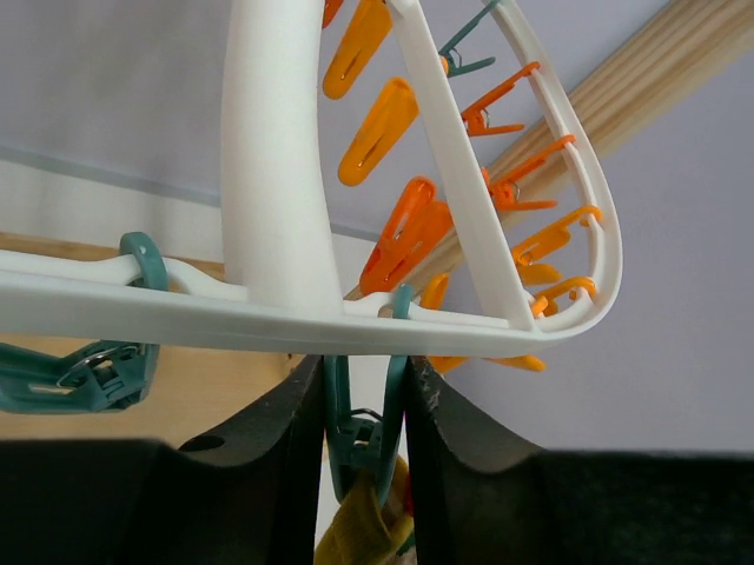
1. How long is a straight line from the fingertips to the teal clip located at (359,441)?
About 0.030 m straight-line.
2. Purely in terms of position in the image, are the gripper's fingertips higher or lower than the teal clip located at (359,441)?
In the image, the gripper's fingertips appear higher than the teal clip located at (359,441).
